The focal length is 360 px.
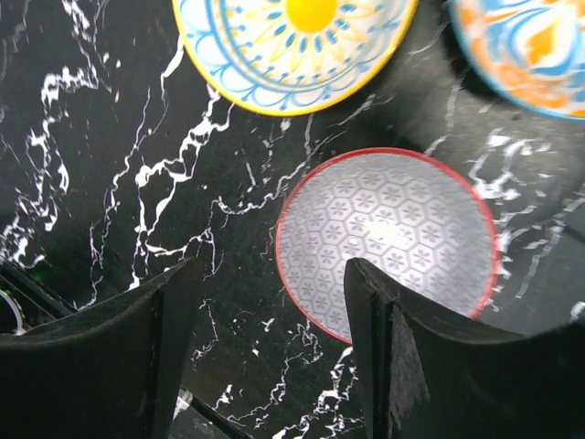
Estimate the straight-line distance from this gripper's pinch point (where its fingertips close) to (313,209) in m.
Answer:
0.058

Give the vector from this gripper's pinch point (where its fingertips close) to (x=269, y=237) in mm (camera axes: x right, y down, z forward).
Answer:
(-10, -6, 127)

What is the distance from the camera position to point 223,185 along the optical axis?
0.898 feet

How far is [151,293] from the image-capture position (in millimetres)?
98

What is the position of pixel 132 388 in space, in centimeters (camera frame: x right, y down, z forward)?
(-3.6, 3.7, 8.0)

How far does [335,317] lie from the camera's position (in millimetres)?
219

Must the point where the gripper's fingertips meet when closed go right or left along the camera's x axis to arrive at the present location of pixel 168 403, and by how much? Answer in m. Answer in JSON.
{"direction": "left", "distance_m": 0.029}

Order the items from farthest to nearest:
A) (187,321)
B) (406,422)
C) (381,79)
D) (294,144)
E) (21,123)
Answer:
(21,123) → (294,144) → (381,79) → (187,321) → (406,422)

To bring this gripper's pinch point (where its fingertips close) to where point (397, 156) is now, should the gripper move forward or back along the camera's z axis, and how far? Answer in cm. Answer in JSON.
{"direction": "forward", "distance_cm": 2.7}

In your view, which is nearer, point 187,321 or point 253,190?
point 187,321

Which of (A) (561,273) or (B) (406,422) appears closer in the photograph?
(B) (406,422)

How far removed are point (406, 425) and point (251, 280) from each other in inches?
8.72

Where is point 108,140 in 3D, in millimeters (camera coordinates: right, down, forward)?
(-152, -68, 293)

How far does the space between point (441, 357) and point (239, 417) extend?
0.346 meters

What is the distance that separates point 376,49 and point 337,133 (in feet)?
0.229

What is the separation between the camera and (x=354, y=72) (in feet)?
0.583

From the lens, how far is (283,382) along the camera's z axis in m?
0.319

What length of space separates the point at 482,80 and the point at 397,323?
177mm

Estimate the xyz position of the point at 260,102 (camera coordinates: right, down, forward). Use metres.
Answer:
(-0.017, -0.064, 0.192)

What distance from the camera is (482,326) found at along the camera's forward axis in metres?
0.075

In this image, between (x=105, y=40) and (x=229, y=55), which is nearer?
(x=229, y=55)

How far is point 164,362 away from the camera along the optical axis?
0.101m

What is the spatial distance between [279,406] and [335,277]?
186 millimetres

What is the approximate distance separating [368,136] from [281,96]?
67mm

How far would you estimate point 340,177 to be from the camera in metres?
0.188

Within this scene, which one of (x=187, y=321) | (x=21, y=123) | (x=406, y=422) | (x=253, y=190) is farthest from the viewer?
(x=21, y=123)

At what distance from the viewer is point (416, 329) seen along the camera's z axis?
0.073 meters
